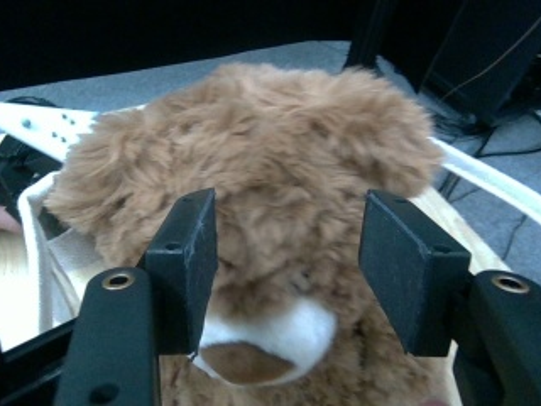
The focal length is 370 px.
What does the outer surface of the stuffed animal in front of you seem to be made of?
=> Fluffy plush fabric
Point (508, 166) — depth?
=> Close to 54.9 inches.
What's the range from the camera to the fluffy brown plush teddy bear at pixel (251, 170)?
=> Around 4.5 inches.
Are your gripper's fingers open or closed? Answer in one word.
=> Open
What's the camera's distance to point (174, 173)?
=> Roughly 4.8 inches.
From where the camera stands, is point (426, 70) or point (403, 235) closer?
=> Point (403, 235) is closer.
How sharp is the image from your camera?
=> Somewhat soft and blurry
